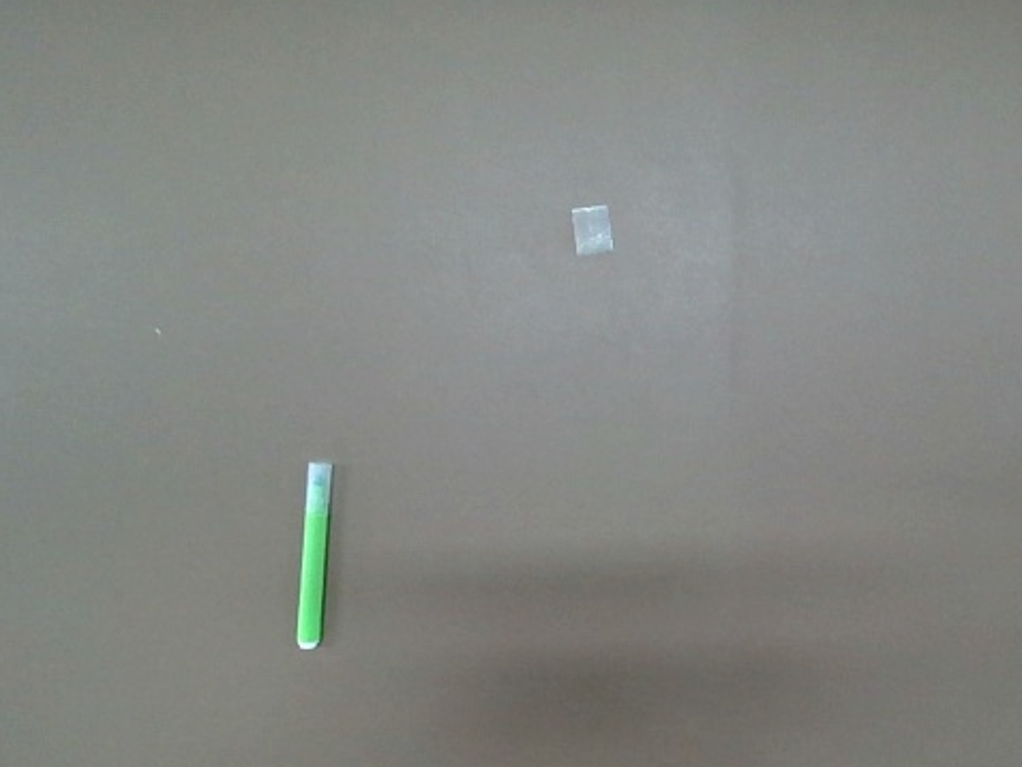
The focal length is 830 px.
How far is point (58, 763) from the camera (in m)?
0.611
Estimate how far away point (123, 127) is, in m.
0.548
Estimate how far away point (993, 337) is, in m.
0.549
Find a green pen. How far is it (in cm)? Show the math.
Position in the image: (322, 472)
Endpoints: (308, 648), (320, 462)
Span in pixels = √((320 − 308)² + (648 − 462)²) = 186 px
Real span ≈ 13.3 cm
Distance from the camera = focal length × real span / span in pixels = 830 × 13.3 / 186 = 59.3 cm
